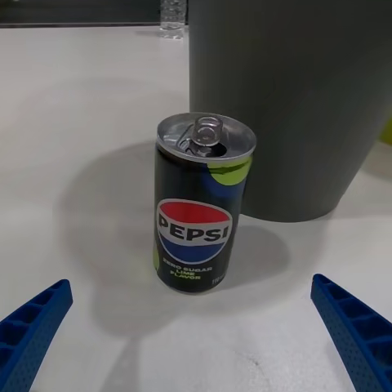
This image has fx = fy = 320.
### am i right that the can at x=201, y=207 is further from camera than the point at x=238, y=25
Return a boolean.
false

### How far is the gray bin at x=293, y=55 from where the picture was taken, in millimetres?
188mm

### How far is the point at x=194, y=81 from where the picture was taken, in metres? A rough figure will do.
0.25m

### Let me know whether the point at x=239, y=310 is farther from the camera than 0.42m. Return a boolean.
false

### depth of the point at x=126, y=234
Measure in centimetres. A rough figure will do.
24cm

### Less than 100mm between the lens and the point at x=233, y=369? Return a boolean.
false

